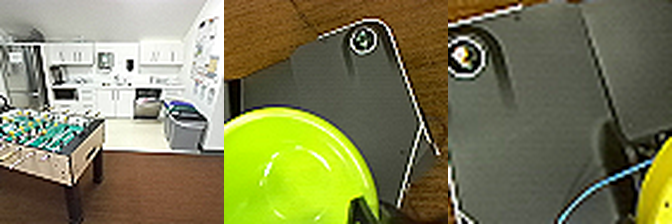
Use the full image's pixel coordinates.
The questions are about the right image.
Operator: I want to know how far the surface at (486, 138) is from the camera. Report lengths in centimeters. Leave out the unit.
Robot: 41.2
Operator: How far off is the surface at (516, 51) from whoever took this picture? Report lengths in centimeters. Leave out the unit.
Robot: 43.0
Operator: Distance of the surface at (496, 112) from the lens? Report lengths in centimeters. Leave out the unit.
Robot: 41.7
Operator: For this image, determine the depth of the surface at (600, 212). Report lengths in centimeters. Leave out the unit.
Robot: 39.7
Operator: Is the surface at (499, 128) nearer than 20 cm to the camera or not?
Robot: no
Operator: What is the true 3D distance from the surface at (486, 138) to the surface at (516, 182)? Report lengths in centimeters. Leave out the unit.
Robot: 7.0
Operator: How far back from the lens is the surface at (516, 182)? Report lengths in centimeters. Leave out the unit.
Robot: 40.4
